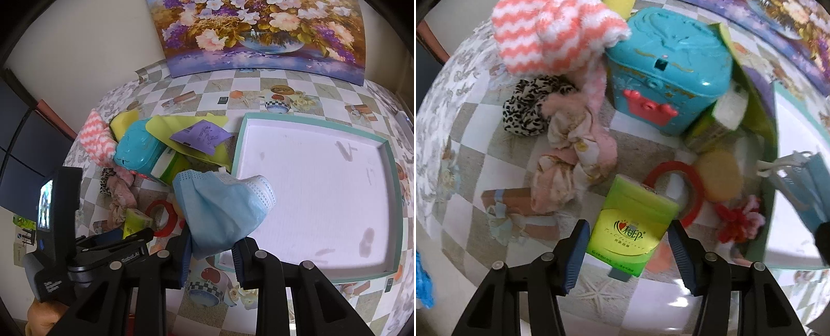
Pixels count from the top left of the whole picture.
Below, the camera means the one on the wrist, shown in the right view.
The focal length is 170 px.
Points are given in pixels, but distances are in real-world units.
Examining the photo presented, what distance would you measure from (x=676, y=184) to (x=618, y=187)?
64 mm

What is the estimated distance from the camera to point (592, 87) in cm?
11.3

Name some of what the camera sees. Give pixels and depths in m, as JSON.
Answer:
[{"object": "teal plastic case", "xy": [671, 78], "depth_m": 0.083}, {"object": "green tissue pack", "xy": [632, 225], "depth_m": 0.106}]

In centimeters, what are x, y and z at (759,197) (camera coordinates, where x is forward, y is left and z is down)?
(14.6, -14.9, 3.0)

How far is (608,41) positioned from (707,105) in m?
0.070

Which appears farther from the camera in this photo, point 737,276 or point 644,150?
point 644,150

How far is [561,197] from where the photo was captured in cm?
12.5

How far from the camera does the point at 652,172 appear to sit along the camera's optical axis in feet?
0.458

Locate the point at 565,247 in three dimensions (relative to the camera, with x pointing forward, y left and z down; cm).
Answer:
(8.3, 3.1, 4.2)

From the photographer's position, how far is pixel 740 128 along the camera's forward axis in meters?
0.163

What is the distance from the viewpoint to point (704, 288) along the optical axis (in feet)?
0.186

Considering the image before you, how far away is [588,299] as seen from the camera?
0.414ft

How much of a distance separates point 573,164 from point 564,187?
0.019 meters

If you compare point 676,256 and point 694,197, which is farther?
point 694,197

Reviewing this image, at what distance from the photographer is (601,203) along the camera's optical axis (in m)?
0.146

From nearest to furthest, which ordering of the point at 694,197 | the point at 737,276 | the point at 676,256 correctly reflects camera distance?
the point at 737,276, the point at 676,256, the point at 694,197

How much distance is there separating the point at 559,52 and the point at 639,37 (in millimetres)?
52

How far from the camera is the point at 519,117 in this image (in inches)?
5.53
